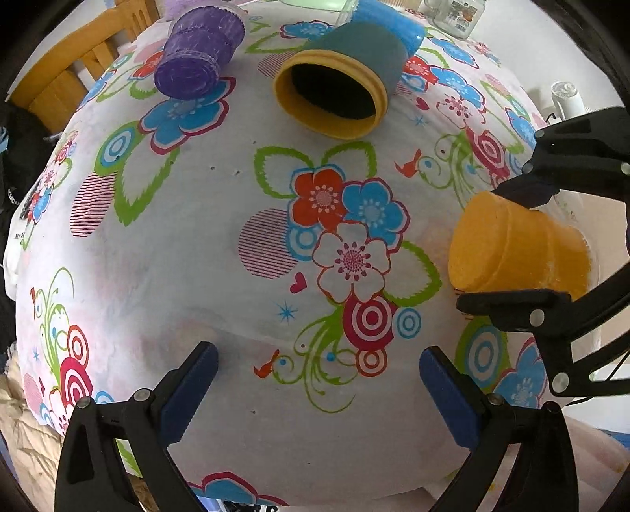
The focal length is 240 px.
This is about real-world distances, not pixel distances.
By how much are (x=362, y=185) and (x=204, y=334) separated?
4.76 inches

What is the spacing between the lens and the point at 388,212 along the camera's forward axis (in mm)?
133

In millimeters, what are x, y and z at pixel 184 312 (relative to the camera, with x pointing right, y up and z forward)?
(-71, -20, 114)

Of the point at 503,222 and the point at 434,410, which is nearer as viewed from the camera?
the point at 503,222

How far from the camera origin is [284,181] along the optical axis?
131 mm

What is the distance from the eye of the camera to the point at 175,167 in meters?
0.128

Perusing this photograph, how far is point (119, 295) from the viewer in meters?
0.112

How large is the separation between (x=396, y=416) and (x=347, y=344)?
53mm

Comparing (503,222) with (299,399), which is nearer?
(503,222)

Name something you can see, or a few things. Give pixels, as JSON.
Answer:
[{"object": "wooden chair", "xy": [67, 89]}, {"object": "blue cup", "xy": [393, 23]}, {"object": "purple cup", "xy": [196, 54]}, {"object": "glass jar", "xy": [460, 15]}]

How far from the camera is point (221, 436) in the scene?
104 millimetres

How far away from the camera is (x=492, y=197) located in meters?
0.088

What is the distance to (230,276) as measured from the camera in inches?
4.72

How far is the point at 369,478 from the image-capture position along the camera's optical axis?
0.345 feet

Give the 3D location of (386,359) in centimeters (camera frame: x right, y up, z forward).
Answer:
(3.7, -4.5, 11.9)

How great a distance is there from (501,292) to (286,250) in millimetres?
107

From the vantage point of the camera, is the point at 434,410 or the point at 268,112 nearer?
the point at 434,410

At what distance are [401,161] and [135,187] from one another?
182mm
